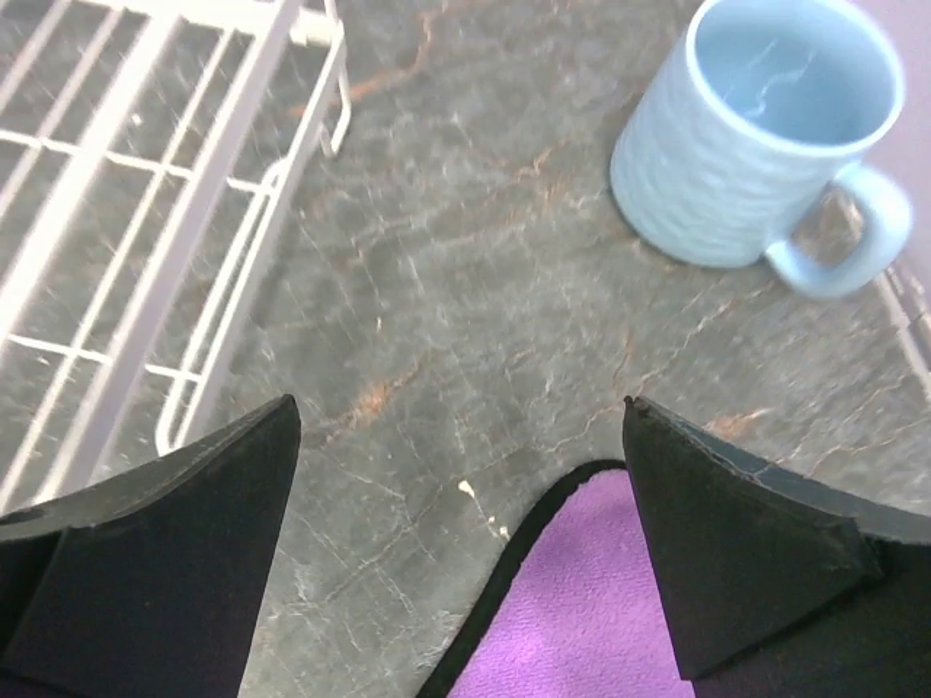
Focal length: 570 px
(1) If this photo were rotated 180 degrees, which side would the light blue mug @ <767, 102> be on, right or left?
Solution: Left.
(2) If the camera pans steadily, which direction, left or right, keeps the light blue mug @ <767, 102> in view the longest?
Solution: Right.
